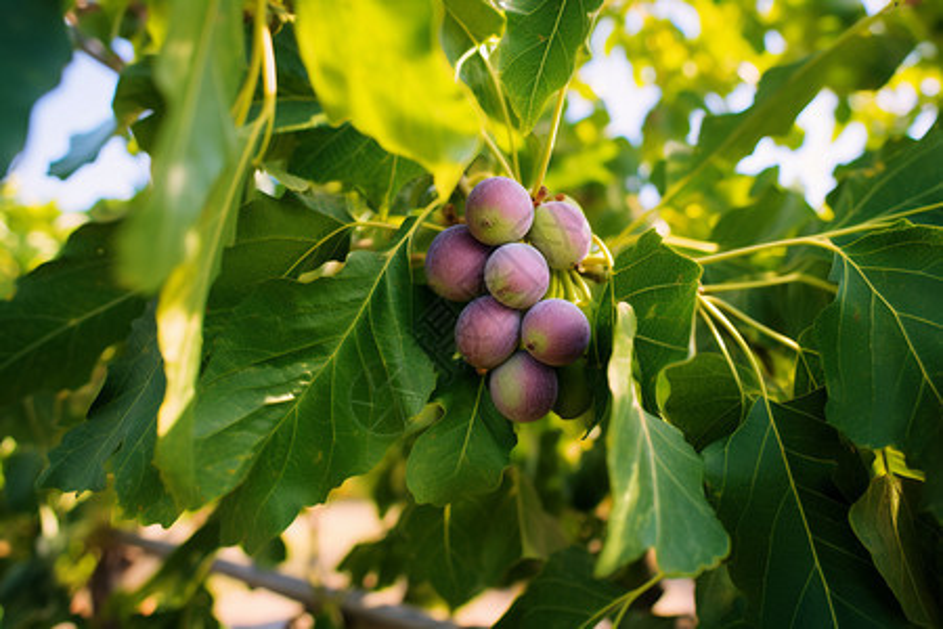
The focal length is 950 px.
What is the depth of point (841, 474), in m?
0.494
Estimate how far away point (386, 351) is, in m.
0.487
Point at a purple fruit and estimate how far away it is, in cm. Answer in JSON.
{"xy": [455, 265], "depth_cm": 49.2}
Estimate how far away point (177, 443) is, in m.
0.363
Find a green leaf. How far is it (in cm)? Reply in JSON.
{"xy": [195, 294], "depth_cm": 35.0}
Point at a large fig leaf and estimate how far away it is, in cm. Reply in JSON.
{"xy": [300, 395], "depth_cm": 47.0}
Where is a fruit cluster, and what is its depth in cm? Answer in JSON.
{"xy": [516, 292], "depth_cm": 47.7}
